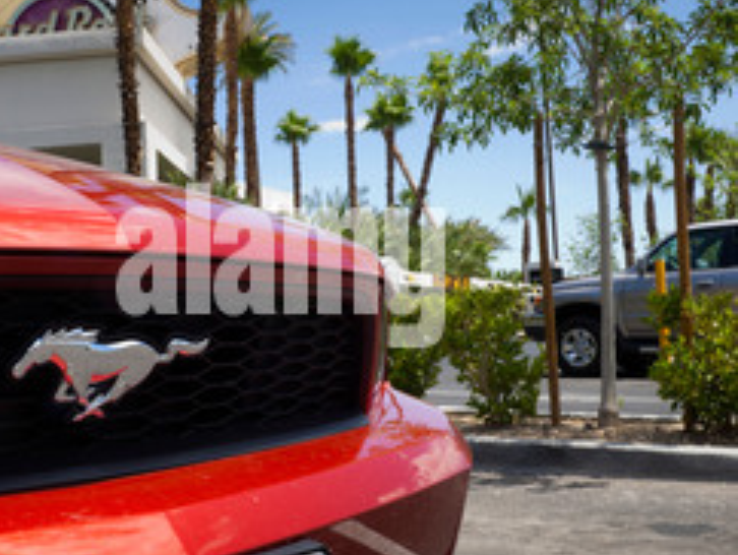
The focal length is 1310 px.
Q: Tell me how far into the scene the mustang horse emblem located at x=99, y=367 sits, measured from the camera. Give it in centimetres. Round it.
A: It's roughly 103 cm from the lens.
